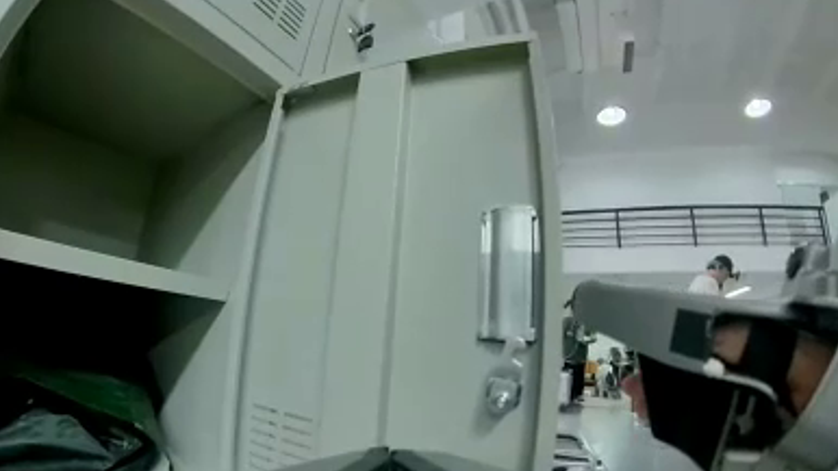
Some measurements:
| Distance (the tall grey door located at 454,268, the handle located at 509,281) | 3.8 centimeters. |
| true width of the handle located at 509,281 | 3.5 centimeters. |
